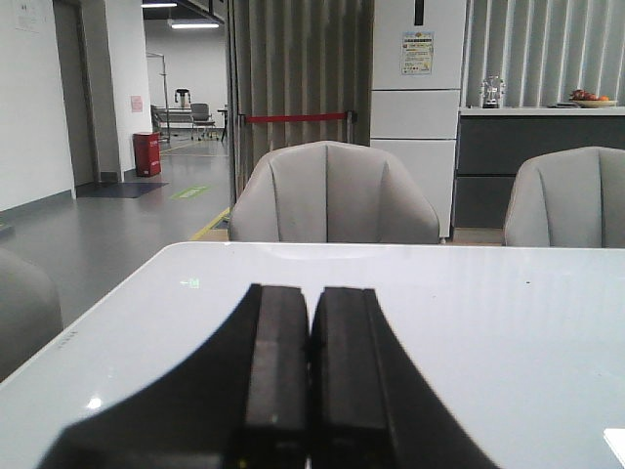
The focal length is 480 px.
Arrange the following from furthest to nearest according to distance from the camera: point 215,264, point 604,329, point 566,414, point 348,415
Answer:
point 215,264, point 604,329, point 566,414, point 348,415

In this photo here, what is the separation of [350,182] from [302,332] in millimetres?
1113

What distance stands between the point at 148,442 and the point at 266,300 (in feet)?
0.153

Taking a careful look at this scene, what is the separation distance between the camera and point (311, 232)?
119.6 centimetres

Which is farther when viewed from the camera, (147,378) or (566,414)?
(147,378)

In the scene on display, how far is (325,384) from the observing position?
79 mm

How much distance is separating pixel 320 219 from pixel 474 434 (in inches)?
32.64

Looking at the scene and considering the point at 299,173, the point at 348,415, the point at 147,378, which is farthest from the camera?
the point at 299,173

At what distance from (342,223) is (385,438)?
3.719 ft

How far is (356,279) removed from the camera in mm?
751

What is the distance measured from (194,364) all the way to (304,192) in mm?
1118

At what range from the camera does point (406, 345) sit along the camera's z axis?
0.551 meters

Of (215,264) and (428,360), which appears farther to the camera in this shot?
(215,264)

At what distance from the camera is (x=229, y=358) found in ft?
0.277

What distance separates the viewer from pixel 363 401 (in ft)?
0.250

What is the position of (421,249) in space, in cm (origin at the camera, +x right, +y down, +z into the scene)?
(20.2, 6.9, 89.4)

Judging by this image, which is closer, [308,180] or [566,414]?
[566,414]

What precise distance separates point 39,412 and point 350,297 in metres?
0.446

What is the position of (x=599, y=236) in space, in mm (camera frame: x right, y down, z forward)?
(631, 53, 1067)

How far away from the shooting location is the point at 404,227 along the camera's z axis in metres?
1.126

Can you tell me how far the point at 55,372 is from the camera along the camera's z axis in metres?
0.500

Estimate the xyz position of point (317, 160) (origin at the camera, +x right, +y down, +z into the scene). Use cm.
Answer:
(1.2, -13.3, 122.0)

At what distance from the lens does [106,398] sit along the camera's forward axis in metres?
0.458
